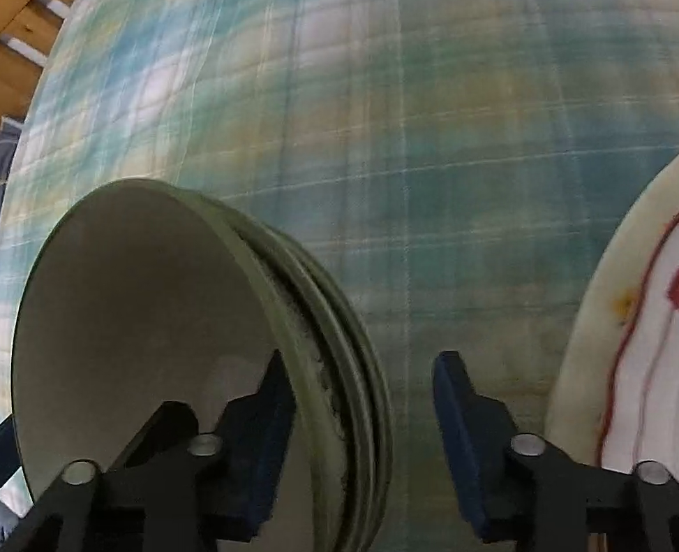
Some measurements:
How far into the scene is the spot at x=391, y=146, counting from the camera?
A: 108mm B: 186mm

B

What's the straight distance from the spot at x=162, y=353 over to the spot at x=329, y=546?
A: 45mm B: 69mm C: 105mm

C

The spot at x=500, y=419 nearer to the lens than the spot at x=162, y=353?
A: No B: Yes

B

